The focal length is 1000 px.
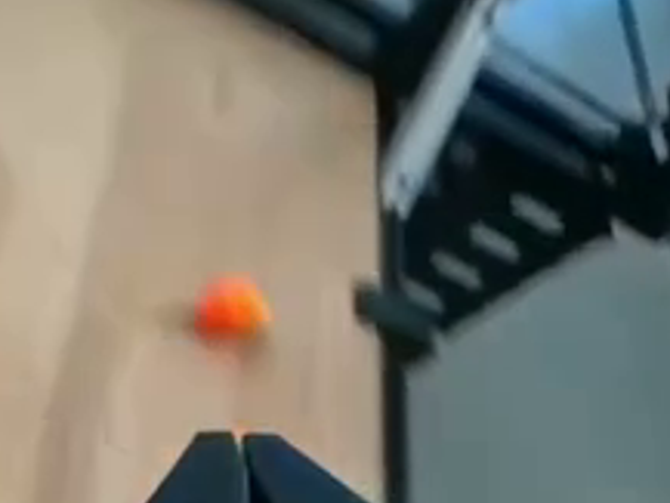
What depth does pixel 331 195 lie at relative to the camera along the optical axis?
63.2cm

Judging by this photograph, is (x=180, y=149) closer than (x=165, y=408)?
No

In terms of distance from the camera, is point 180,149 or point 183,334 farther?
point 180,149

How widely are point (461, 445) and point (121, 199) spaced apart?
1552 millimetres

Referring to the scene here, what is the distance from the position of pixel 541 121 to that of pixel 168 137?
0.35 meters

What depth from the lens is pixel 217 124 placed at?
0.60 m

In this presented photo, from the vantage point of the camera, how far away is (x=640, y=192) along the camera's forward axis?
2.693 ft

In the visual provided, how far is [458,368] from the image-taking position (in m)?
2.10

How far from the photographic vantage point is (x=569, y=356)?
235.9 cm

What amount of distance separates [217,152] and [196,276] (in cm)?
9.5

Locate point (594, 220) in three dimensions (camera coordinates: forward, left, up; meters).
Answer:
(0.829, -0.194, 0.023)

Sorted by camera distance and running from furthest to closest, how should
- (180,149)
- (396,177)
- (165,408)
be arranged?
(396,177), (180,149), (165,408)

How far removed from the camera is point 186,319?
501mm

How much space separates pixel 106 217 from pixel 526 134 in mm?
381

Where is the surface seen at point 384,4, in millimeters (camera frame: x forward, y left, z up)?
(752, -31, 178)

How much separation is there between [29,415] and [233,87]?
0.28m

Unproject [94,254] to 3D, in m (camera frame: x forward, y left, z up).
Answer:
(0.486, 0.120, -0.001)

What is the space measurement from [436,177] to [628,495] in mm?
1630

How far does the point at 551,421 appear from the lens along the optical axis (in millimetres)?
2193

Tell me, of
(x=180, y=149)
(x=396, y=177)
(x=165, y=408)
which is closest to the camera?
(x=165, y=408)

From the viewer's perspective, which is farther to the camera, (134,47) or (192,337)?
(134,47)

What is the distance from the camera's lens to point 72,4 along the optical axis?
0.57 m

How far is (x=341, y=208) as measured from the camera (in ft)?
2.06
